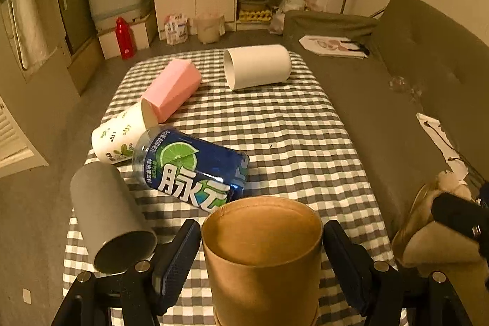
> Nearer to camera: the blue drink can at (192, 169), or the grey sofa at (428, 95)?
The blue drink can is nearer.
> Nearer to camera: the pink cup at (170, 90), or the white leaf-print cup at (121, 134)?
The white leaf-print cup is nearer.
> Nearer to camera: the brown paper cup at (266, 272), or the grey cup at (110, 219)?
The brown paper cup is nearer.
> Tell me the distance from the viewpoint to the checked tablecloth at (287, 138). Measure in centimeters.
It's 28.7cm away.
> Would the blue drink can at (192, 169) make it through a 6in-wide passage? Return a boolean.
True
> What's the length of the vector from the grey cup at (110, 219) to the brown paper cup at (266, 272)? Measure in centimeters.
Roughly 13.8cm in a straight line.
